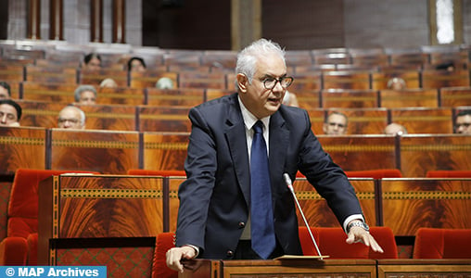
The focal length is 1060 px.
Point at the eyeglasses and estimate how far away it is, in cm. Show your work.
Position in the image: (280, 80)
Endpoints: (263, 83), (293, 79)
Size in the image = sqrt((293 - 263)^2 + (83 - 79)^2) = 30 px
Real size ≈ 12.0 cm
Distance = focal length * real size / size in the image = 1060 * 12.0 / 30 = 424.0 cm
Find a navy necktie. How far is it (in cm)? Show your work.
Position in the image: (260, 196)
Endpoints: (257, 121), (263, 258)
Size in the image = sqrt((263 - 257)^2 + (258 - 121)^2) = 137 px
Real size ≈ 54.6 cm
Distance = focal length * real size / size in the image = 1060 * 54.6 / 137 = 422.5 cm
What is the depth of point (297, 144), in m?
4.38
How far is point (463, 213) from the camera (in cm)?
606.8
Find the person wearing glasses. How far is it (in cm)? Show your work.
Position in the image: (236, 167)
Endpoints: (242, 258), (273, 43)
Size in the image = sqrt((273 - 242)^2 + (258 - 43)^2) = 217 px
Real size ≈ 87.1 cm
Distance = focal length * real size / size in the image = 1060 * 87.1 / 217 = 425.5 cm
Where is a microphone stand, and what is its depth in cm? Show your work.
Position in the image: (300, 210)
Endpoints: (284, 173), (322, 259)
Size in the image = sqrt((322 - 284)^2 + (259 - 173)^2) = 94 px
Real size ≈ 37.1 cm
Distance = focal length * real size / size in the image = 1060 * 37.1 / 94 = 418.4 cm
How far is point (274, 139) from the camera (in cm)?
433.6
